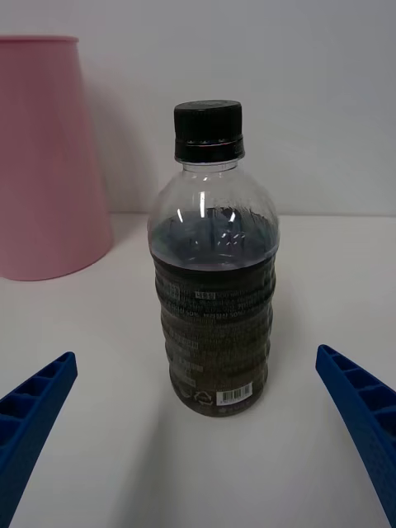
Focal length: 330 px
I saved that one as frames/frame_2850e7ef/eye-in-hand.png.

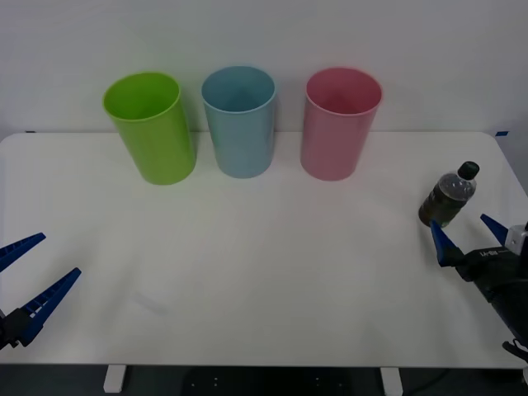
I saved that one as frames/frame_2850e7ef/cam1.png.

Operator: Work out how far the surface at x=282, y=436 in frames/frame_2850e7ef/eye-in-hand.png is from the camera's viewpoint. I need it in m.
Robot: 0.199 m.
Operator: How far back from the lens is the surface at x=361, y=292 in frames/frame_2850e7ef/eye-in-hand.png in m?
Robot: 0.313 m.
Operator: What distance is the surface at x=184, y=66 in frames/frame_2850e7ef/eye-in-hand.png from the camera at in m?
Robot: 0.385 m.
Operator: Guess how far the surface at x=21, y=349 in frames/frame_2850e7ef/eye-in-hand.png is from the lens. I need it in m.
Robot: 0.275 m.
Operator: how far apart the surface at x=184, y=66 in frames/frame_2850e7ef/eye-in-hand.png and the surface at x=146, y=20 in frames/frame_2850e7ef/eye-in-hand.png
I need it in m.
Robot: 0.063 m.
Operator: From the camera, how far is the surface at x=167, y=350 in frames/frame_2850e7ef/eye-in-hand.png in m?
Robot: 0.203 m.
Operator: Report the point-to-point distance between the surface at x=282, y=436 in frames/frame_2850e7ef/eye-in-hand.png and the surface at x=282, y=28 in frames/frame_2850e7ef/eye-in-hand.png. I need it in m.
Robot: 0.400 m.
